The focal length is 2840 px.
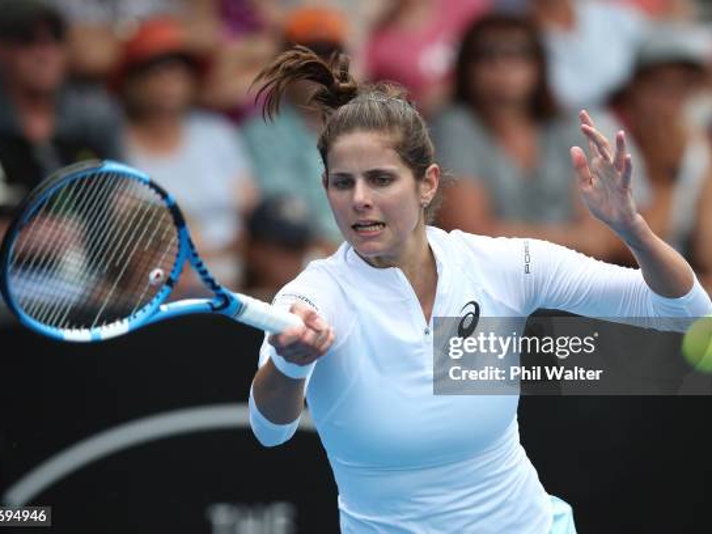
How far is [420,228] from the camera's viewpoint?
7.66m

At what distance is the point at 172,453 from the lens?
35.5ft

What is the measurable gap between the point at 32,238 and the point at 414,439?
7.53ft

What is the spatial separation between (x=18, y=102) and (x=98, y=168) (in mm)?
6001

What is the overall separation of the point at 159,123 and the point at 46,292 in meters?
5.41

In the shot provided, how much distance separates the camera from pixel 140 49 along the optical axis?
13572 millimetres

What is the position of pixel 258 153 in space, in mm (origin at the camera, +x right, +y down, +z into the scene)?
(-479, -556, 13962)

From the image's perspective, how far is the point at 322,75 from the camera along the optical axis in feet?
25.3

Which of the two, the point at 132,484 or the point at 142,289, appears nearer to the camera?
the point at 142,289

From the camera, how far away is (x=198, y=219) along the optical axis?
13.5m

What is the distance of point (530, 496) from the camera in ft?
25.4

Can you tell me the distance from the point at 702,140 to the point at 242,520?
511 centimetres

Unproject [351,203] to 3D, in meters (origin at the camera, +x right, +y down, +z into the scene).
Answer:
(-0.01, -0.16, 7.16)

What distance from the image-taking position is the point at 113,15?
46.1 ft

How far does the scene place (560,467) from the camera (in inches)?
428

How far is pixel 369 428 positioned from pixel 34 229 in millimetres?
2514

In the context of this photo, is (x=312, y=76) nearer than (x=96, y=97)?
Yes

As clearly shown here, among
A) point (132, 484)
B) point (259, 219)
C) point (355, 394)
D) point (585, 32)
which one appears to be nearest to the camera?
point (355, 394)

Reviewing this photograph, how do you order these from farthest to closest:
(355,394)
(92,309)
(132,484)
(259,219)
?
(259,219) → (132,484) → (92,309) → (355,394)

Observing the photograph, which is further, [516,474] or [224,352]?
[224,352]

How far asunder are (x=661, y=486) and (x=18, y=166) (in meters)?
3.35

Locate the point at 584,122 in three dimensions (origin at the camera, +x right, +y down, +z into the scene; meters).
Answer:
(0.58, -0.37, 7.25)

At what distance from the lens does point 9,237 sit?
6.63 meters
